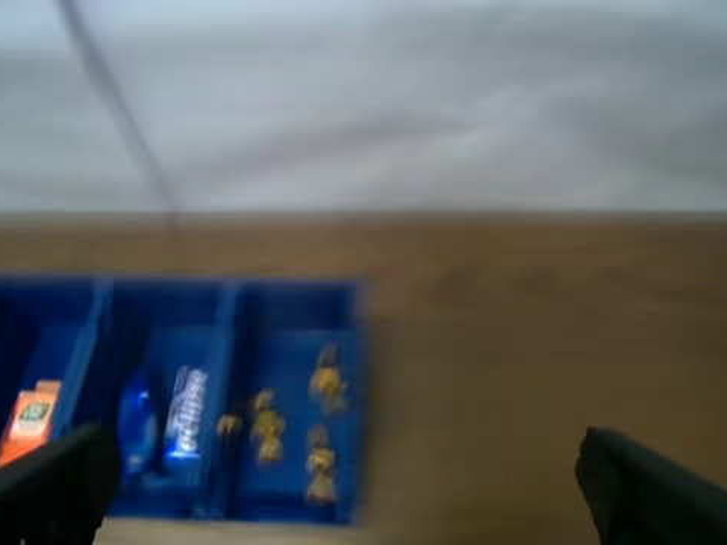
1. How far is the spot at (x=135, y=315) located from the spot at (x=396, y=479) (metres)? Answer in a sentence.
The distance from the spot at (x=135, y=315) to the spot at (x=396, y=479) is 0.251 metres.
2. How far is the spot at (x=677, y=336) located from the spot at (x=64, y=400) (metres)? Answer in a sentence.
The distance from the spot at (x=677, y=336) to the spot at (x=64, y=400) is 0.502 metres.
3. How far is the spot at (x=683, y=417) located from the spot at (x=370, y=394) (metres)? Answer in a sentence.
The distance from the spot at (x=683, y=417) to the spot at (x=370, y=394) is 0.260 metres.
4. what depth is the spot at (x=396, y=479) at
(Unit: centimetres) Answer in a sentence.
Measured from the camera, the spot at (x=396, y=479) is 38.3 centimetres away.
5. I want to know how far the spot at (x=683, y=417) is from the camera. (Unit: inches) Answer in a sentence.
From the viewpoint of this photo, the spot at (x=683, y=417) is 16.2 inches away.
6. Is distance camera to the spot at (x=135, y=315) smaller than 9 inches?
Nope
